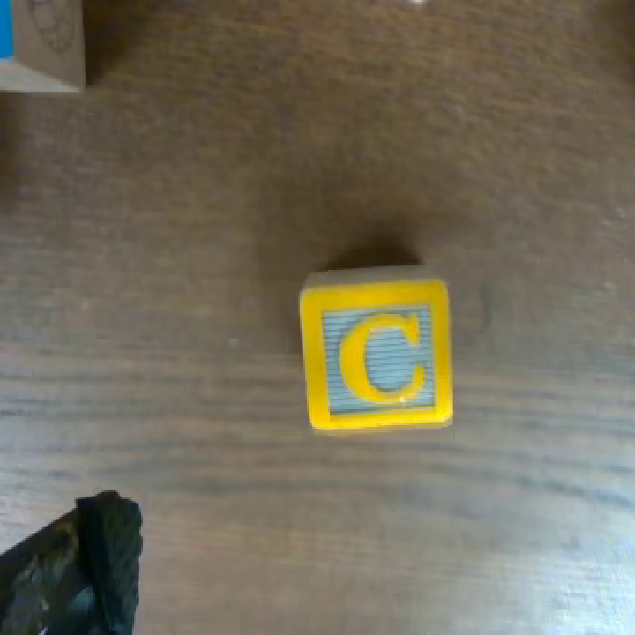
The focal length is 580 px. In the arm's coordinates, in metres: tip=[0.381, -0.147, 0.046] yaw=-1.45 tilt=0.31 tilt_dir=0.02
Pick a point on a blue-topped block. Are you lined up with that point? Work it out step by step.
Blue-topped block: pixel (0, 44)
Going straight down, the gripper lands at: (360, 416)
Error right in the picture ≈ -0.067 m
Error up in the picture ≈ 0.081 m
Picture right, in the arm's axes = (cos(yaw), sin(yaw)) = (cos(-1.45), sin(-1.45)) = (0.121, -0.993)
Picture up, in the arm's axes = (-sin(yaw), cos(yaw)) = (0.993, 0.121)
Move = error right * picture right + error up * picture up = -0.067 * (0.121, -0.993) + 0.081 * (0.993, 0.121) = (0.072, 0.076) m
New position = tip + move = (0.381, -0.147) + (0.072, 0.076) = (0.453, -0.071) m
Length of the move = sqrt(0.072^2 + 0.076^2) = 0.105 m
Lined up (within 0.02 m)? 0.105 >= 0.02, so no
